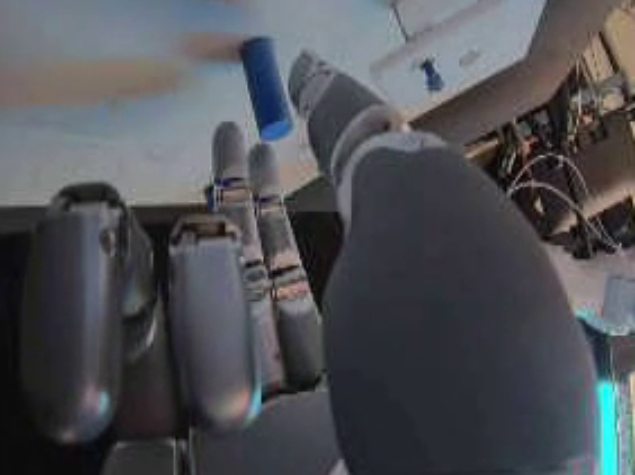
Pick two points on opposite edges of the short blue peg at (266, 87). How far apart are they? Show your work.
Actual size ≈ 4.3 cm
Edges: (255, 38), (278, 139)
Apparent size = √((278 - 255)² + (139 - 38)²) = 104 px
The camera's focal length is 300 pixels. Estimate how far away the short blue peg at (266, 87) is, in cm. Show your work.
Distance from the camera = focal length × actual size / apparent size = 300 × 4.3 / 104 = 12.4 cm
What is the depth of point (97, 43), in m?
0.096
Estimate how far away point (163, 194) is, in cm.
25.3
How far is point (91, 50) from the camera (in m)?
0.097
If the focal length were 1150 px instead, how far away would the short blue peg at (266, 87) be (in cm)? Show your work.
Distance from the camera = focal length × actual size / apparent size = 1150 × 4.3 / 104 = 47.5 cm
